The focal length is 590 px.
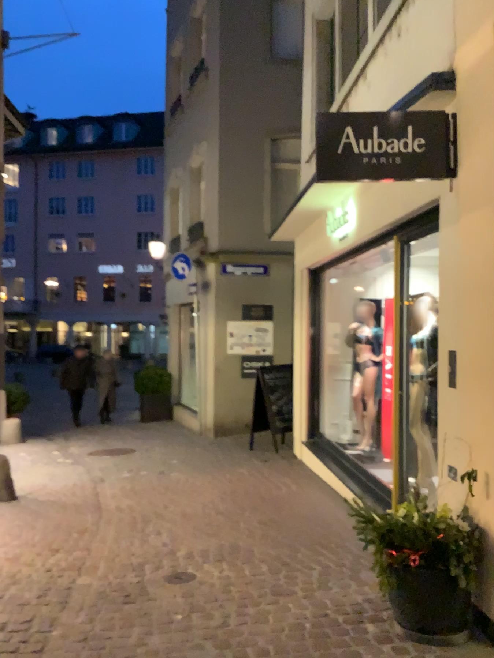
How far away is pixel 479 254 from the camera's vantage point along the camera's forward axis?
2796 millimetres

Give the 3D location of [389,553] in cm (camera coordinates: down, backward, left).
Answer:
(108, -283, -69)

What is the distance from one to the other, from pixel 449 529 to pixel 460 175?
5.70 ft

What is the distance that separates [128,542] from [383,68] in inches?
155

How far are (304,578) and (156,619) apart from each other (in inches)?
37.5

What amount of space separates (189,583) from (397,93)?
345 centimetres

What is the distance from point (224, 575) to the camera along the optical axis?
3.61 m

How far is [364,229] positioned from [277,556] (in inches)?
104

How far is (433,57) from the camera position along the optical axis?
131 inches

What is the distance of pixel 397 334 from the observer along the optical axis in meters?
4.60

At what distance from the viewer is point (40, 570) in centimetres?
375

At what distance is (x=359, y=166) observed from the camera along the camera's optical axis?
318 cm

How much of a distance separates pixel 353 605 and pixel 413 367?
1.87 metres

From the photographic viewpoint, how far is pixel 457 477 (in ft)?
9.53

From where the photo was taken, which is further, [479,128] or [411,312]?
[411,312]

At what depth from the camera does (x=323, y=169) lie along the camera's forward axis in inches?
127

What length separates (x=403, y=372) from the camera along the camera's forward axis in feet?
14.8

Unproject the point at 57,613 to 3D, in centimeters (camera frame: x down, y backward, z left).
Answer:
(151, -312, 101)

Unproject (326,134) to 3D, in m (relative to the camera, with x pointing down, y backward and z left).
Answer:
(-1.09, -3.24, -0.44)
